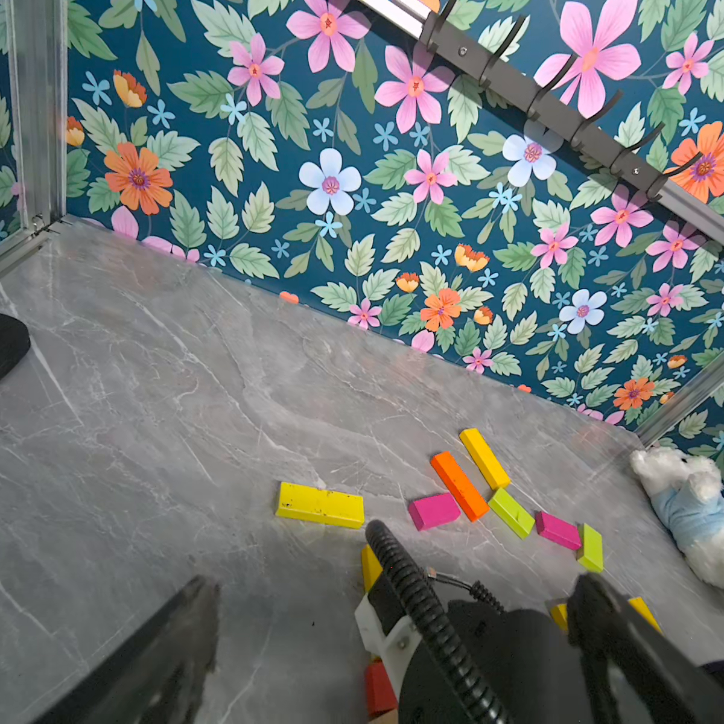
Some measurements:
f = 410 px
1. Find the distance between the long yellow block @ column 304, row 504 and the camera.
39.8 cm.
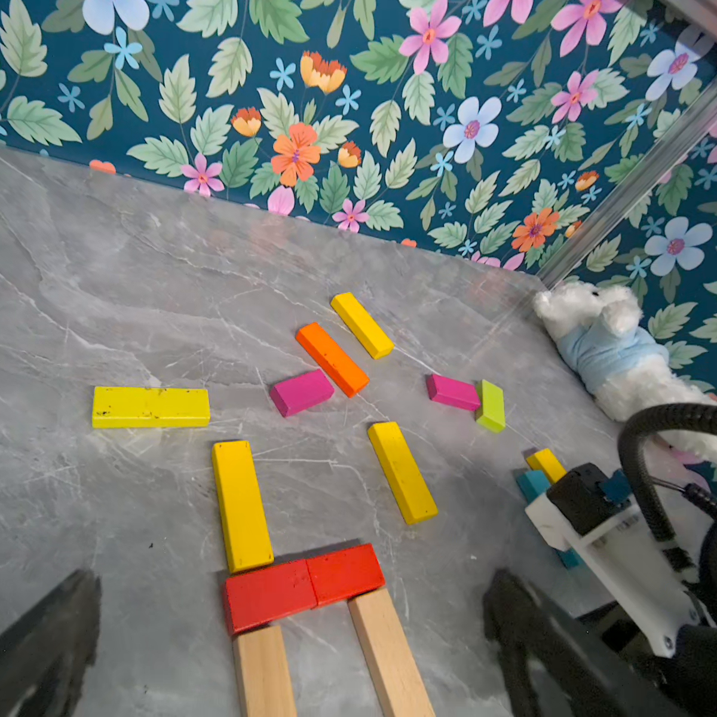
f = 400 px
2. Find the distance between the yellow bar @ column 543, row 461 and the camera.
45.1 cm.
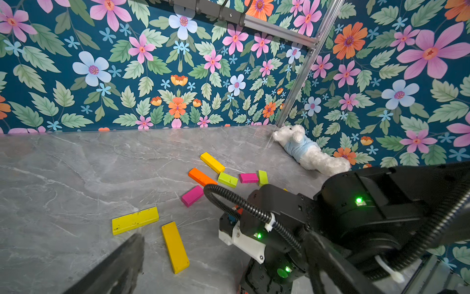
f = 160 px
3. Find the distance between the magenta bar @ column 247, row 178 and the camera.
53.6 cm.
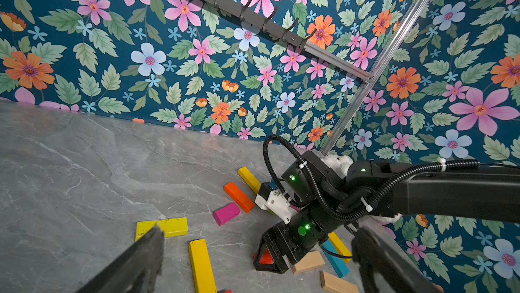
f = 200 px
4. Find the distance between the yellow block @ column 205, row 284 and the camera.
32.7 cm.
